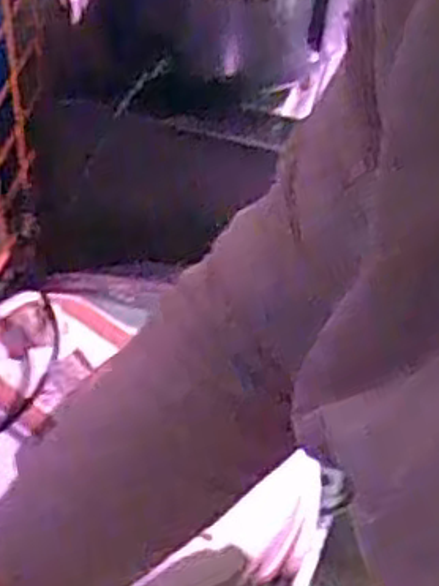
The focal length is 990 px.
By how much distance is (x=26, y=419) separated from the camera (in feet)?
2.153

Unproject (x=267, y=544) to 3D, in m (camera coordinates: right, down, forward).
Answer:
(0.032, 0.166, 0.660)

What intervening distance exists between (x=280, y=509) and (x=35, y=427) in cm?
17.2

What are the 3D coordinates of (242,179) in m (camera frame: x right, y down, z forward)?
(0.017, -0.087, 0.758)

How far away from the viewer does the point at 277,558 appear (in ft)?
2.211

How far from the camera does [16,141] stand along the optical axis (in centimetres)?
78.3

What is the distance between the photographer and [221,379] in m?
0.469

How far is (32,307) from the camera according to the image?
714 millimetres

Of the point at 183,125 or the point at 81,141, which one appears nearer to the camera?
the point at 183,125

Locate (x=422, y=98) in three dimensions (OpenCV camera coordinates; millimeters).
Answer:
(53, -51, 262)

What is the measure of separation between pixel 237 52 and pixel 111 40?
106 millimetres

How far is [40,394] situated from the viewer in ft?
2.191

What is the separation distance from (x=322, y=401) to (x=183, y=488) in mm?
164

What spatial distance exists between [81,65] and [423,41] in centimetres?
57.5

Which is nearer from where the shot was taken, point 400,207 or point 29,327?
point 400,207

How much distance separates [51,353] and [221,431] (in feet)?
0.786

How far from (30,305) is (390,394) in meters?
0.457

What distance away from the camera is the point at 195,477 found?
1.617 ft

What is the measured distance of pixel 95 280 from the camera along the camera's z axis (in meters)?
0.738

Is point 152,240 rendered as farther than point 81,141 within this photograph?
No

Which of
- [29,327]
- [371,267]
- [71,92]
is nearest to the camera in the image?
[371,267]

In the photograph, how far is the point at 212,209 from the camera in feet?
2.501

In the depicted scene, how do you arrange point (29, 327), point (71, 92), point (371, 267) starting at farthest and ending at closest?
1. point (71, 92)
2. point (29, 327)
3. point (371, 267)
